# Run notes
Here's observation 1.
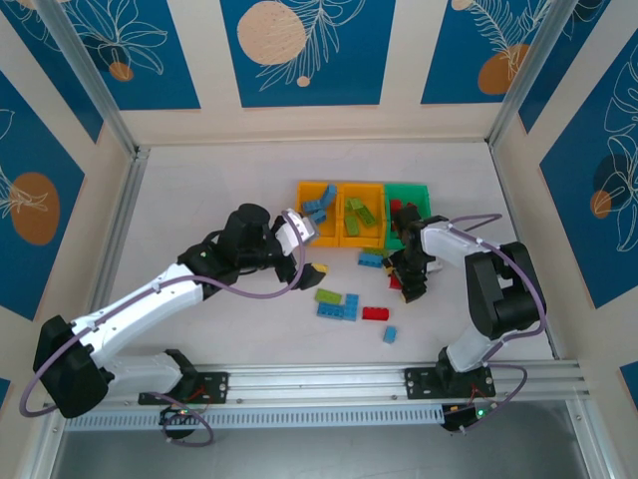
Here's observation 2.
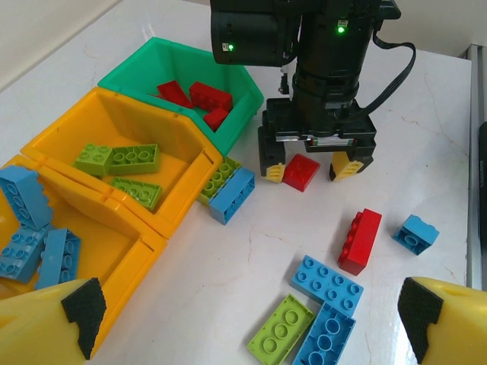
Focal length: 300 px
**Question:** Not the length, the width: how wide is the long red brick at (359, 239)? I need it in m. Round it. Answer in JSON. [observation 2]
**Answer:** {"estimate_m": 0.03}

